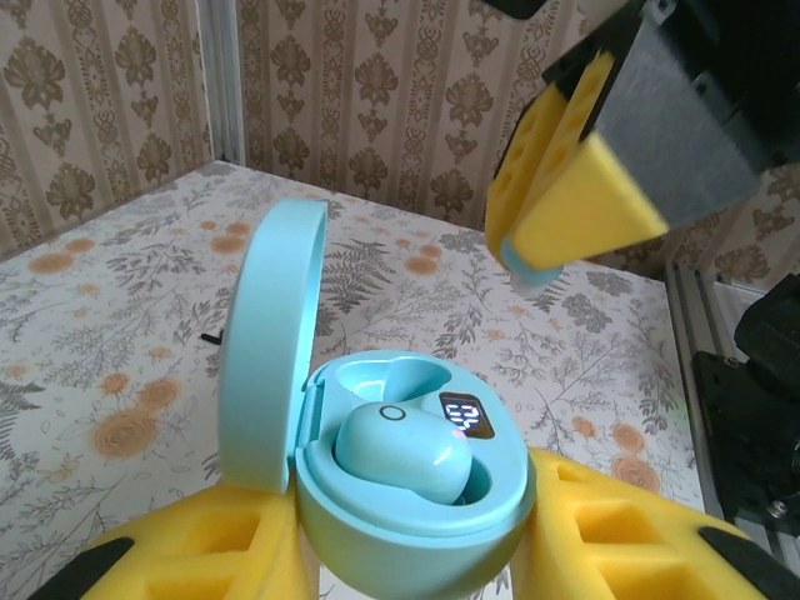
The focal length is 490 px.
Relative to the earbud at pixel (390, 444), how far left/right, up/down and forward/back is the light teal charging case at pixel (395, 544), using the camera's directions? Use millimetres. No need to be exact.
1 mm right, 11 mm down and 8 mm back
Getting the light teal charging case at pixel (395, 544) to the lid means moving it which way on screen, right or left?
left
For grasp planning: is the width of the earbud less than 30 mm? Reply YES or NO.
YES
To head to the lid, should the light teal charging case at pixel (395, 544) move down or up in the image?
up
